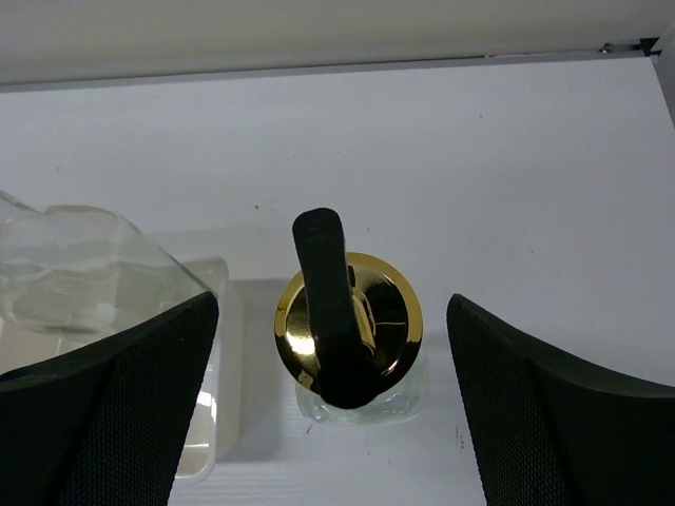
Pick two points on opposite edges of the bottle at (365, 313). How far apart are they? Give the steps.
True span ≈ 3.4 cm
Edges: (275, 323), (419, 308)
Apparent span = sqrt((419 - 275)^2 + (323 - 308)^2) = 145 px
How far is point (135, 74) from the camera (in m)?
0.483
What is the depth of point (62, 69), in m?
0.471
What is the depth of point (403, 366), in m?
0.095
